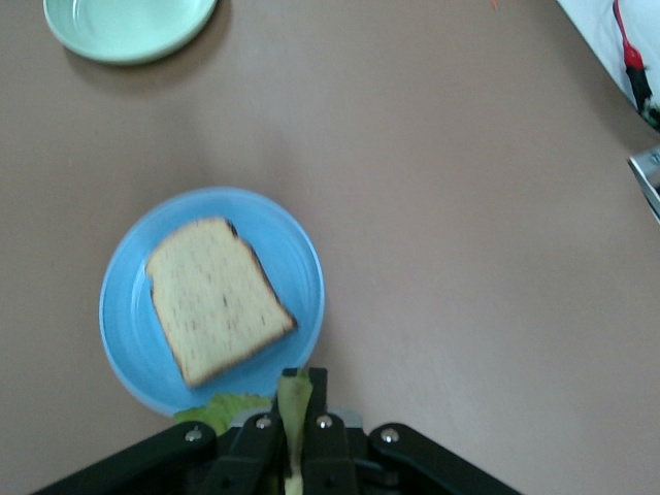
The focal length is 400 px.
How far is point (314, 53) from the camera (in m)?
0.431
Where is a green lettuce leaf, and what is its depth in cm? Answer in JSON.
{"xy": [294, 396], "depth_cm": 13.3}
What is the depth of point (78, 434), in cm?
34.3
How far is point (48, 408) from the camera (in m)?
0.350
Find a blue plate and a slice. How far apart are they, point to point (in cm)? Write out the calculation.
Blue plate: pixel (129, 321), depth ≈ 34.7 cm
Slice: pixel (218, 299), depth ≈ 34.3 cm
Offset in the image plane ≈ 8.2 cm
Depth offset = 34.7 - 34.3 = 0.4 cm
Distance = √(offset in the image plane² + depth offset²) = √(8.2² + 0.4²) = 8.2 cm
